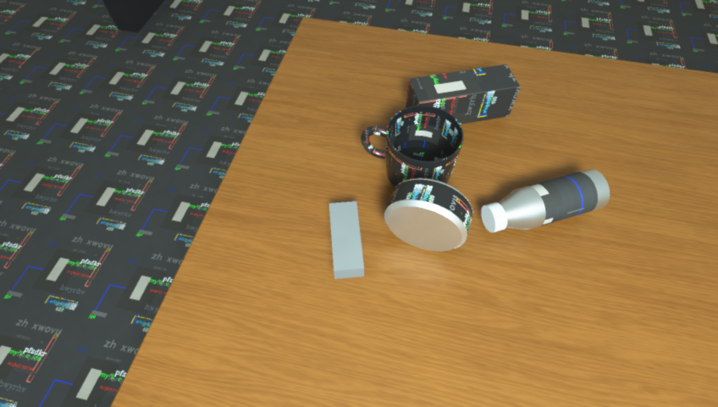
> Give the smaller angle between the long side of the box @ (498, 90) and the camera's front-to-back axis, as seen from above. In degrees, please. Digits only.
78
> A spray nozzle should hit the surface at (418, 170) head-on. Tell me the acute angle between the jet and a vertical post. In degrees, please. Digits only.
89
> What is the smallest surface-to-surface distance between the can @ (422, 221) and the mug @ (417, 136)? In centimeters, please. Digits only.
2.7
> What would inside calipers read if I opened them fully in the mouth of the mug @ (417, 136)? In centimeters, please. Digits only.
8.1
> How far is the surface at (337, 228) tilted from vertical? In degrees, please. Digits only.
90
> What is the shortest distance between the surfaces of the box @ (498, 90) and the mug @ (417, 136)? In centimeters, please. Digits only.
2.2
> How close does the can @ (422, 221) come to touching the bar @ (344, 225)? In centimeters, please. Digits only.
2.9
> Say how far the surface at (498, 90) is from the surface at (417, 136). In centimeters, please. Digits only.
11.4
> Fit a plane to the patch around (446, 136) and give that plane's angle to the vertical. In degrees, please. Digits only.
3
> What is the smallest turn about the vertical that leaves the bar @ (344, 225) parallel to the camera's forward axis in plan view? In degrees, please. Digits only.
6
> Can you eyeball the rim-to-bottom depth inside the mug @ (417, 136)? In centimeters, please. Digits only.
6.6
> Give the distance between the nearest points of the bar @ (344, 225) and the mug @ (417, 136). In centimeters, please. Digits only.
5.4
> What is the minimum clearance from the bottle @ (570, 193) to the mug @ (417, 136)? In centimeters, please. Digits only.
5.2
